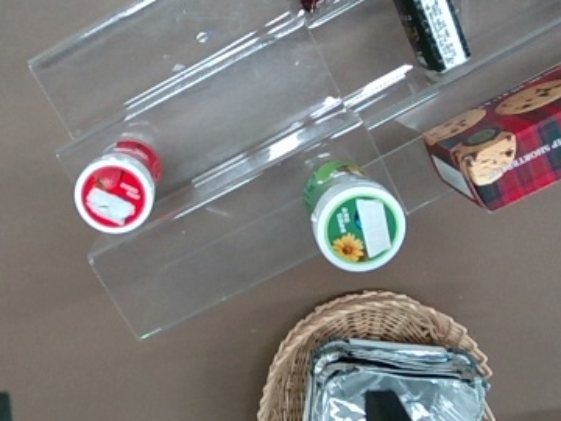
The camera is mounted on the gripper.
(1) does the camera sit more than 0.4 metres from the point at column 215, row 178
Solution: yep
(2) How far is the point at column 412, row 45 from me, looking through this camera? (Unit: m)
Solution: 0.531 metres
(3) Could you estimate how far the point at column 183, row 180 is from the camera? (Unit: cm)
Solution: 57.0 centimetres
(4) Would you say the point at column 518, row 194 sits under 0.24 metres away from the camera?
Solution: nope
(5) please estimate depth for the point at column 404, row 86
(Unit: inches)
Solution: 22.2 inches
